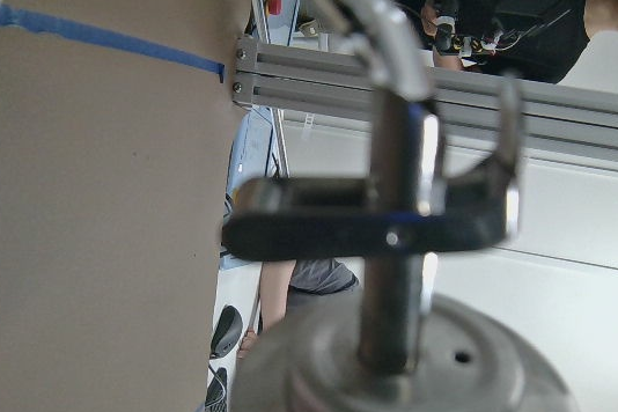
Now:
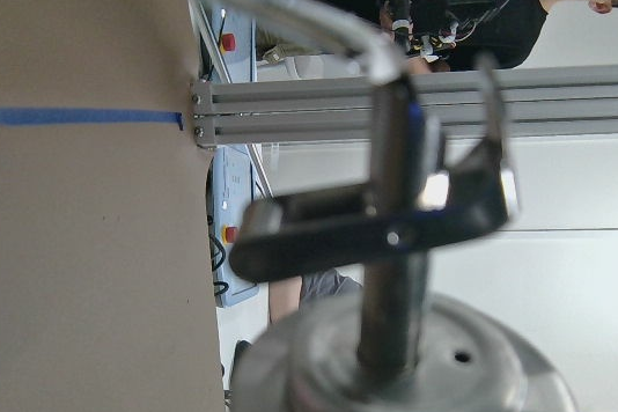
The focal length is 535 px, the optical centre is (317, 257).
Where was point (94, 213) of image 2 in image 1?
[126, 147]
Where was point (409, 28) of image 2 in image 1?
[452, 26]
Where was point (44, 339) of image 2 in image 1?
[59, 263]
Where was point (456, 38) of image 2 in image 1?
[497, 47]
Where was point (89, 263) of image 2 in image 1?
[113, 196]
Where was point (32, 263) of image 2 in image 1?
[62, 183]
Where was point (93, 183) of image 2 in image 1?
[131, 116]
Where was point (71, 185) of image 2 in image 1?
[110, 113]
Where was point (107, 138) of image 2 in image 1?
[152, 73]
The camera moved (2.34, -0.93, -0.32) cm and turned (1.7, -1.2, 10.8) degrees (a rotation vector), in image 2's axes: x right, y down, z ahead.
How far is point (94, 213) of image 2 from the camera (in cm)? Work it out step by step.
Match in image 1: (126, 147)
Lens distortion: small
Corrected for the turn = (126, 147) rotated by (-1.7, 1.2, -10.8) degrees = (124, 200)
Disparity in x = 124 - 94 = 30 px
Pixels from centre = 124 - 317 = -193 px
Depth = (focal length × move right - pixels from centre × move ahead) / disparity = (535 × 2.34 - (-193) × (-0.32)) / 30 = (1251.9 - 61.76) / 30 = 1190.14 / 30 = 39.7 cm
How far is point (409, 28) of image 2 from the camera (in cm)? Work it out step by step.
Match in image 1: (452, 26)
Lens distortion: small
Corrected for the turn = (452, 26) rotated by (-1.7, 1.2, -10.8) degrees = (418, 22)
Disparity in x = 418 - 409 = 9 px, too small to triangulate
Depth ≈ 122.3 cm
